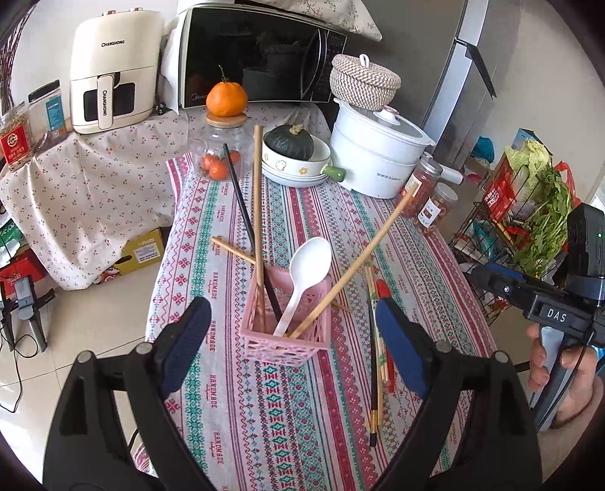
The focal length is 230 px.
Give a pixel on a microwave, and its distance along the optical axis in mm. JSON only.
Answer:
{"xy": [261, 56], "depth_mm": 425}

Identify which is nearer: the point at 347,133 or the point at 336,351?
the point at 336,351

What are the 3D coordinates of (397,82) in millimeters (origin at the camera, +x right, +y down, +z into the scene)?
(234, -346, 395)

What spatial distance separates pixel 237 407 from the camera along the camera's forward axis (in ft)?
0.662

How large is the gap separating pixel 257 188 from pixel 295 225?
0.805ft

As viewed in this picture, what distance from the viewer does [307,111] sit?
0.674 meters

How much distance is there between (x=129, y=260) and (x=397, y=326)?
699 millimetres

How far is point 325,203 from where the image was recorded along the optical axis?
1.560ft

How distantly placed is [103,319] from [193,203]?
46.6cm

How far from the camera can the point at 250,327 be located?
189 millimetres

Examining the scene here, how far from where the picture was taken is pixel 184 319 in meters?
0.085

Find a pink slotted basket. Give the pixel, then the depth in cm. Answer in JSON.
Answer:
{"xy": [278, 341], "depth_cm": 17.6}

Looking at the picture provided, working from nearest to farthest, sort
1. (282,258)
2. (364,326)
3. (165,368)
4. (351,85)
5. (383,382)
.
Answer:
(165,368) → (383,382) → (364,326) → (282,258) → (351,85)

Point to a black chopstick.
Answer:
(239, 196)

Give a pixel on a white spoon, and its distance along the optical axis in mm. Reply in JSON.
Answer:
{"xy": [307, 272], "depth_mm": 215}

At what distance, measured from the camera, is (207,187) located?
0.433m

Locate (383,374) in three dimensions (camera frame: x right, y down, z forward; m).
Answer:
(0.119, 0.178, 0.246)

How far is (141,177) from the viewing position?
0.498 meters

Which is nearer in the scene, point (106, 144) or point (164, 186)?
point (106, 144)

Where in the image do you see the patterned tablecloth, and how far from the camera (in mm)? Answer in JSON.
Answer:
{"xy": [264, 415], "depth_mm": 201}

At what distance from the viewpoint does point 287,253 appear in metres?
0.368

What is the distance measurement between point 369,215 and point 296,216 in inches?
6.62

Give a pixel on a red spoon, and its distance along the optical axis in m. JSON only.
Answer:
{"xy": [383, 288], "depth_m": 0.354}
